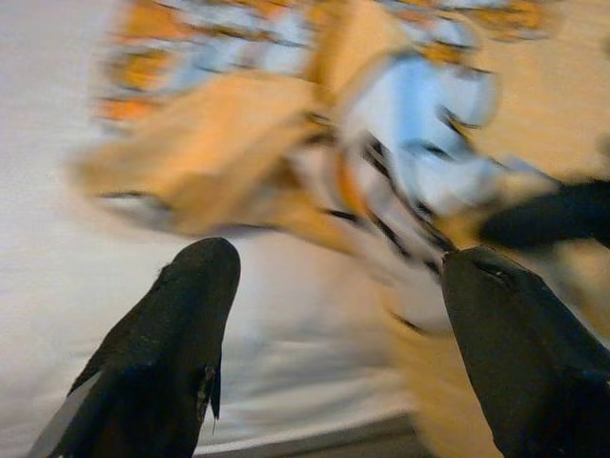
the depth at the point at [227, 170]? Answer in a sentence.
That's 14.1 inches.

Which is closer to the camera if you compare the point at [342, 215] and the point at [455, 282]? Tell me briefly.
Should be the point at [455, 282].

How much distance separates the camera from the point at [348, 200]? Tell me briefly.
Around 13.3 inches.

